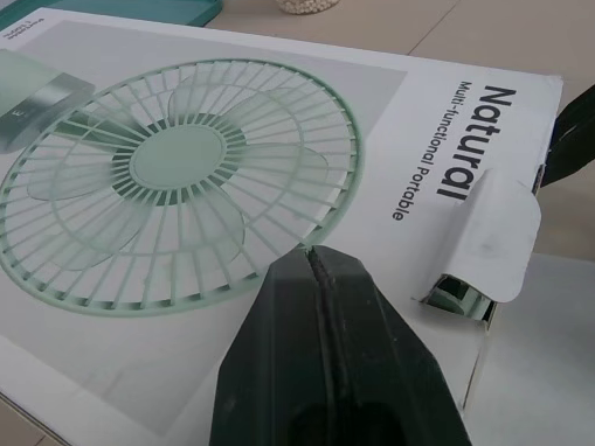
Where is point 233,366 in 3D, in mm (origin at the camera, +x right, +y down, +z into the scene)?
(-10, 22, 71)

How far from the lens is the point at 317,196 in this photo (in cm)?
12.0

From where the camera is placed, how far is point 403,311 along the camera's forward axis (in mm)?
98

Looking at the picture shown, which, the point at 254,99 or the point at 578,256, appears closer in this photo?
the point at 254,99

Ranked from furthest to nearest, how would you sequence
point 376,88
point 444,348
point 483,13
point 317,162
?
point 483,13
point 376,88
point 317,162
point 444,348

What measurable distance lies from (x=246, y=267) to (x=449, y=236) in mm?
48

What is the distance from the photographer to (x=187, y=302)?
101mm

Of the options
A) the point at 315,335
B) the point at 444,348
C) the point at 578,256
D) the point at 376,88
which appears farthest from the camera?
the point at 578,256

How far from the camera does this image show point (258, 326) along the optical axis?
2.88 inches

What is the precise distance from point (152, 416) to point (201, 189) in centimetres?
6.1

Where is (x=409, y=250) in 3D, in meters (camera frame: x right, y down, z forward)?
(0.027, 0.007, 0.109)

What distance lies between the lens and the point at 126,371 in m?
0.091

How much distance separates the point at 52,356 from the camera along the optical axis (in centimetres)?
9.5

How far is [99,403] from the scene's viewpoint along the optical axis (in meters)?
0.087

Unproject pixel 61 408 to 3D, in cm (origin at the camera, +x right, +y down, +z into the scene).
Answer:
(-4.6, 3.6, 8.7)

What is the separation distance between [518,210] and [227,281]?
0.068 metres

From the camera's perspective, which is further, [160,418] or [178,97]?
[178,97]

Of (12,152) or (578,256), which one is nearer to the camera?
(12,152)

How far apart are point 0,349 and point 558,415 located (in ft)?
0.554

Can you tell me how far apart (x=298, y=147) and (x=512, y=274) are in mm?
67

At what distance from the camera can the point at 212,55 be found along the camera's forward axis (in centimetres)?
17.3

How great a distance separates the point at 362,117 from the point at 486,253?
0.063 meters

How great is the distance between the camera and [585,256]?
19.4 centimetres
